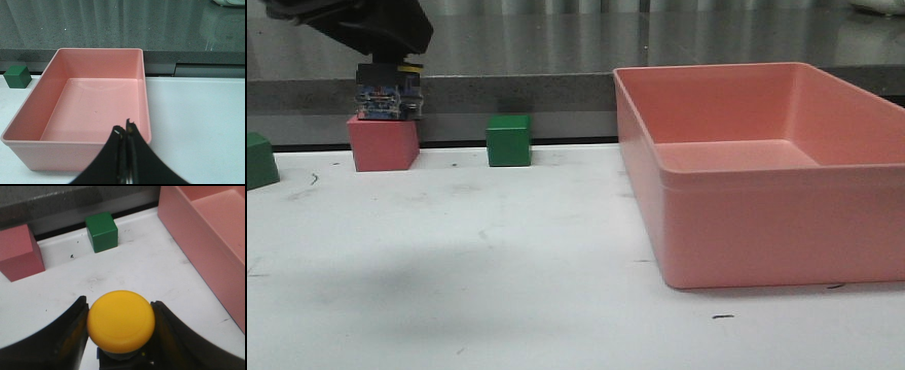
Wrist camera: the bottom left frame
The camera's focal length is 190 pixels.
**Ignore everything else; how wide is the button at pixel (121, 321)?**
About 3.6 cm.

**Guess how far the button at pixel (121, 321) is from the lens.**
About 10.1 cm.

